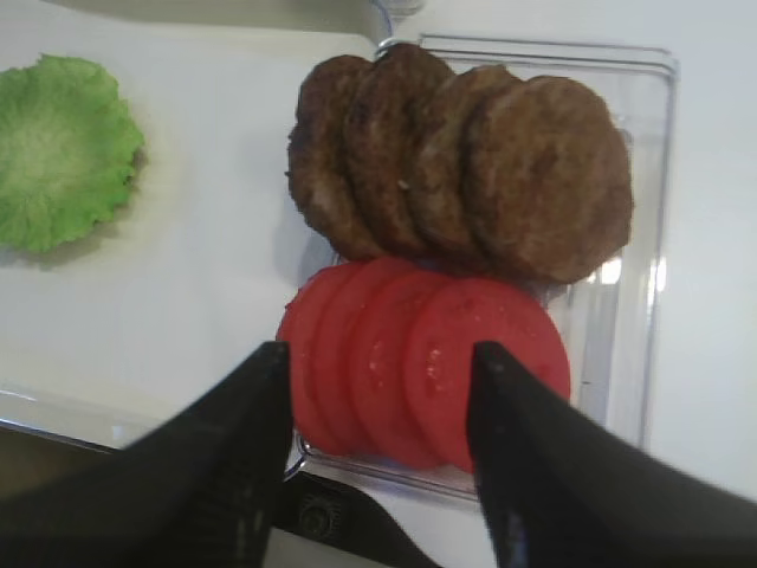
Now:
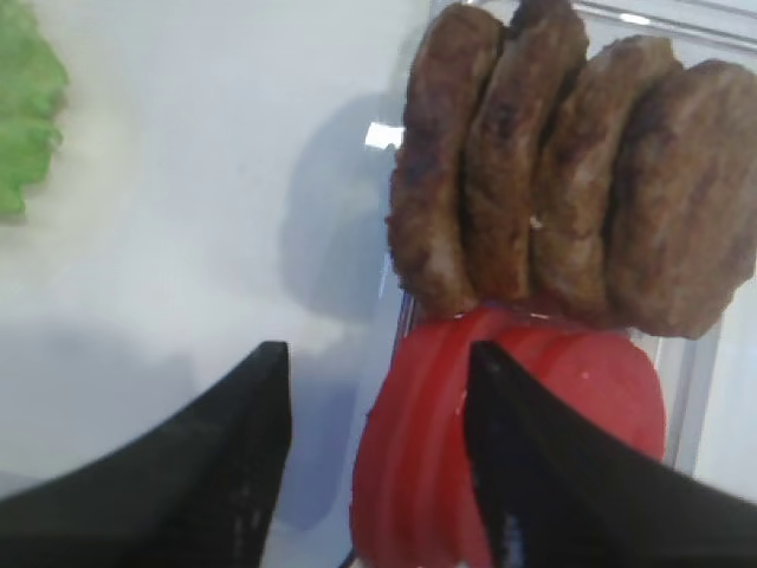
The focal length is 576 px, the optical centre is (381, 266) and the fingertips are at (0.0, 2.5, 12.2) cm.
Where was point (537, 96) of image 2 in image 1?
[384, 99]
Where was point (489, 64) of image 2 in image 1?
[354, 84]
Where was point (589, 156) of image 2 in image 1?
[434, 138]
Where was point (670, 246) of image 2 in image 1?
[506, 198]
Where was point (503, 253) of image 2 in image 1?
[375, 201]
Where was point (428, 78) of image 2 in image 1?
[307, 90]
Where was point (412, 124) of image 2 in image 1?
[299, 117]
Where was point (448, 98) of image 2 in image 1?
[319, 100]
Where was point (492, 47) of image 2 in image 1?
[358, 75]
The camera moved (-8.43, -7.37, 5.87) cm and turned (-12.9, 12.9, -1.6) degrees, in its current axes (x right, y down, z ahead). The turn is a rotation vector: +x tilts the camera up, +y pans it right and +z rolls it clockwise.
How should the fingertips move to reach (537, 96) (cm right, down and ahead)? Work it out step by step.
Same point in image 1: (384, 99)
Lens distortion: small
With the camera's turn undone = (384, 99) rotated by (12.9, -12.9, 1.6) degrees = (253, -63)
Shift in x = 253 − 537 = -284 px
Pixels from centre = 253 − 381 = -128 px
Depth = (focal length × move right − pixels from centre × move ahead) / shift = (576 × (-8.43) − (-128) × 5.87) / (-284) = (-4855.68 − (-751.36)) / (-284) = -4104.32 / (-284) = 14.5 cm
Right of the camera = (x − centre x) × depth / focal length = (537 − 381) × 14.5 / 576 = 3.9 cm
Down from the camera = (y − centre y) × depth / focal length = (96 − 266) × 14.5 / 576 = -4.3 cm
Offset = (right, down, depth) − fingertips = (3.9, -4.3, 14.5) − (0.0, 2.5, 12.2) = (3.9, -6.8, 2.3) cm
Between the fingers? no
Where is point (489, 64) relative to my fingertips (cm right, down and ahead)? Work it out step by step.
Same point in image 1: (354, 84)
Lens distortion: small
With the camera's turn undone = (354, 84) rotated by (12.9, -12.9, 1.6) degrees = (217, -86)
Shift in x = 217 − 489 = -272 px
Pixels from centre = 217 − 381 = -164 px
Depth = (focal length × move right − pixels from centre × move ahead) / shift = (576 × (-8.43) − (-164) × 5.87) / (-272) = (-4855.68 − (-962.68)) / (-272) = -3893 / (-272) = 14.3 cm
Right of the camera = (x − centre x) × depth / focal length = (489 − 381) × 14.3 / 576 = 2.7 cm
Down from the camera = (y − centre y) × depth / focal length = (64 − 266) × 14.3 / 576 = -5.0 cm
Offset = (right, down, depth) − fingertips = (2.7, -5.0, 14.3) − (0.0, 2.5, 12.2) = (2.7, -7.5, 2.1) cm
Between the fingers? no
